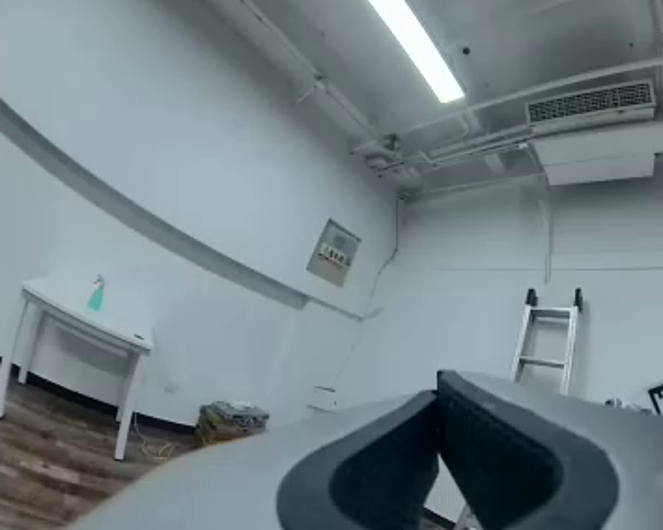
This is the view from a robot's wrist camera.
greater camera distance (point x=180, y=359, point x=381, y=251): point x=381, y=251
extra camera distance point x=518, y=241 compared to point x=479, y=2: 3 ft
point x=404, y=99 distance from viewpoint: 8 ft
